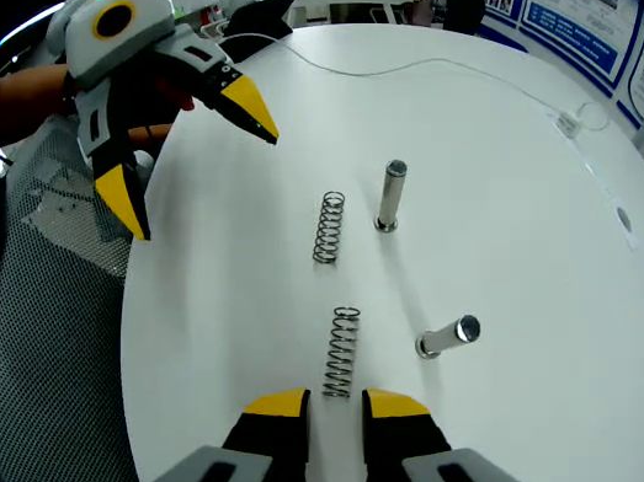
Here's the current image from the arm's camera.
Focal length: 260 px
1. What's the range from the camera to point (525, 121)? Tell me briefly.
Roughly 25.5 centimeters.
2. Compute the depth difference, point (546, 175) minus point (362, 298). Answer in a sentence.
It's 4.6 centimeters farther away.
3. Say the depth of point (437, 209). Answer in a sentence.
Its depth is about 18.5 centimeters.
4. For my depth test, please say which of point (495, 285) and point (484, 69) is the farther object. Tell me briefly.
Point (484, 69), by depth.
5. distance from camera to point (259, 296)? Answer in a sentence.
The camera is 16.3 centimeters from point (259, 296).
